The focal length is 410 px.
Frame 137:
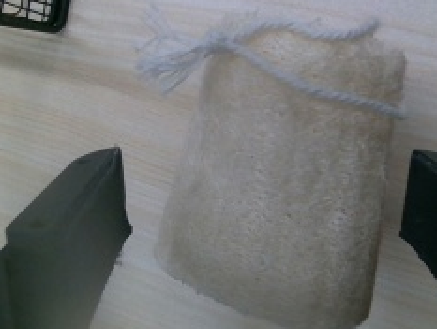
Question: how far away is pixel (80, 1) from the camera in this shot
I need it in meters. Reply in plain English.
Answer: The depth is 0.169 meters.

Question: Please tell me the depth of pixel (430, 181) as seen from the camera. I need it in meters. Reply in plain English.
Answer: 0.088 meters or so.

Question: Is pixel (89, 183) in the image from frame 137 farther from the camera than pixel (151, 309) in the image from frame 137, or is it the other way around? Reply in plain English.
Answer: Pixel (151, 309) in the image from frame 137 is further away.

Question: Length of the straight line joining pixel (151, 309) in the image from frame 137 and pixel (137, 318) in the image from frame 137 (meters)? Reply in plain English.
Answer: 0.009 meters

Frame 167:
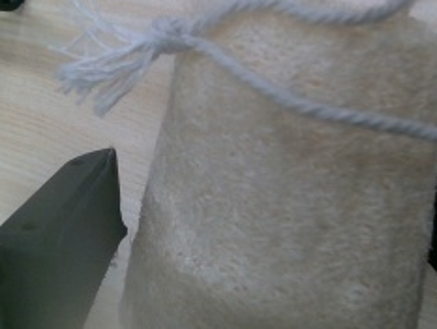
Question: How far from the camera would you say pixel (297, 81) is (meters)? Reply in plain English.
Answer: 0.064 meters or so.

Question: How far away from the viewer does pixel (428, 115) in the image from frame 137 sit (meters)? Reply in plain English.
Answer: 0.143 meters from the camera.

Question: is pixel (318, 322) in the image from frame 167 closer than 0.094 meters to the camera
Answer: Yes.

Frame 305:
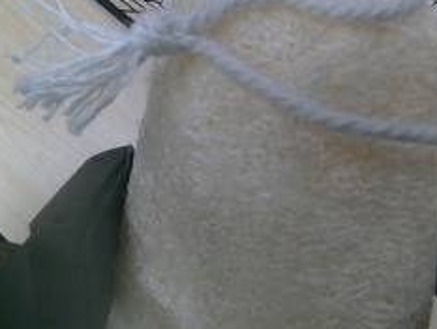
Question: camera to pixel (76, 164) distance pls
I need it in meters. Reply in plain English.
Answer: It's 0.281 meters away.

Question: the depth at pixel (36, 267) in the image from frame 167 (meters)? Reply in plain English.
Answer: It's 0.066 meters away.

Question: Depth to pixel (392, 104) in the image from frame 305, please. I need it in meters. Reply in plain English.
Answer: Roughly 0.060 meters.

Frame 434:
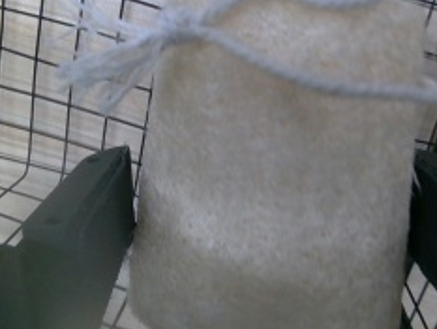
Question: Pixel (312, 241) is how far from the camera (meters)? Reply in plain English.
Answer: Roughly 0.065 meters.

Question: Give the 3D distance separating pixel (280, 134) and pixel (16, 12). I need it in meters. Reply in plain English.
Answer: approx 0.112 meters

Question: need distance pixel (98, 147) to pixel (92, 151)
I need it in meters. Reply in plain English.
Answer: Somewhere around 0.003 meters.

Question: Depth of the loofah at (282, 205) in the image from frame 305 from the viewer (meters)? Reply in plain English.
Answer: Approximately 0.063 meters.

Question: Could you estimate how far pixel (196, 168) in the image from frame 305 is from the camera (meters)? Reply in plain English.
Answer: Maybe 0.066 meters.

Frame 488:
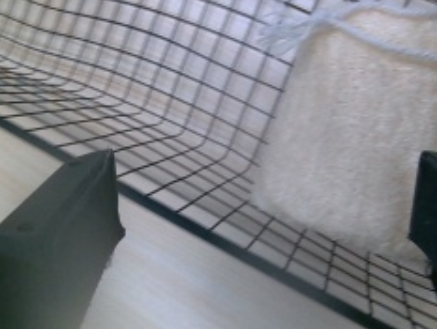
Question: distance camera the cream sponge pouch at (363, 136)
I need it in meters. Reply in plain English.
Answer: About 0.122 meters from the camera.

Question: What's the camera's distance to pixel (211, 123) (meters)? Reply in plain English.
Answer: About 0.208 meters from the camera.

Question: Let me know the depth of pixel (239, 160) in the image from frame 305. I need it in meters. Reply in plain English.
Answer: Pixel (239, 160) in the image from frame 305 sits about 0.063 meters away.

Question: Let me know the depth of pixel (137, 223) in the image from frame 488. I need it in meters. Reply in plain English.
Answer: Somewhere near 0.228 meters.

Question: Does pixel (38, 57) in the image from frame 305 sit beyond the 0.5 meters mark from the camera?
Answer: No.

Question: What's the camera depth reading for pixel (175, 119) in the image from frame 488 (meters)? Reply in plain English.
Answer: It's 0.215 meters away.

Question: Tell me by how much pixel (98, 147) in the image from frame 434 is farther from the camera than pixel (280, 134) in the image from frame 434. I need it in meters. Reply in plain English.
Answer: 0.080 meters.

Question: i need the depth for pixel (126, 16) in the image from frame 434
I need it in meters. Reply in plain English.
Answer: Looks like 0.128 meters.

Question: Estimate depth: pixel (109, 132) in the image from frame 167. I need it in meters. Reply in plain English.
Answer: I'd say 0.141 meters.

